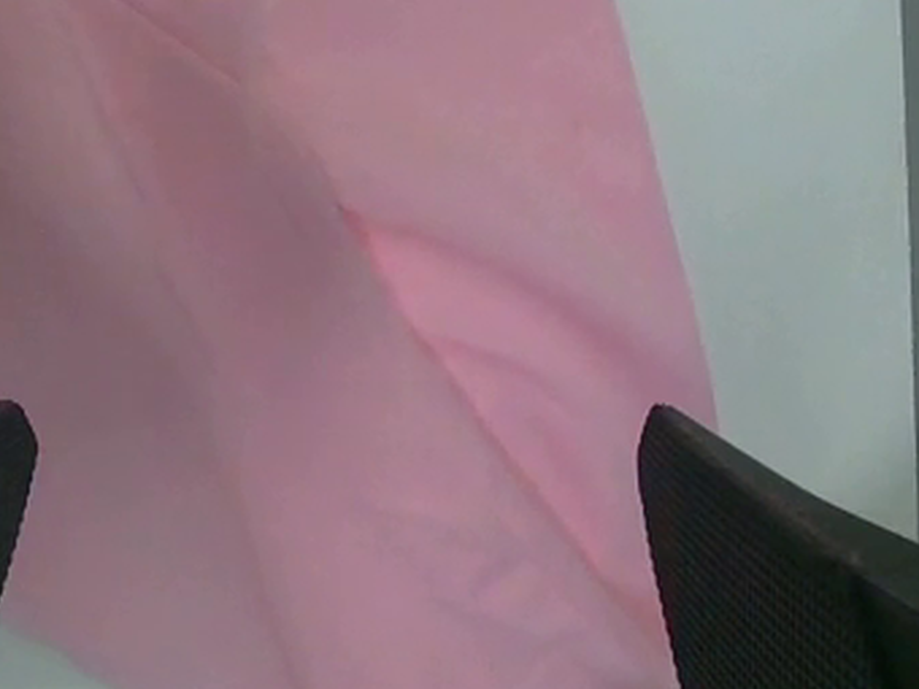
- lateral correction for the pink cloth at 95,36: left
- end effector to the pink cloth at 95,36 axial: 76 mm
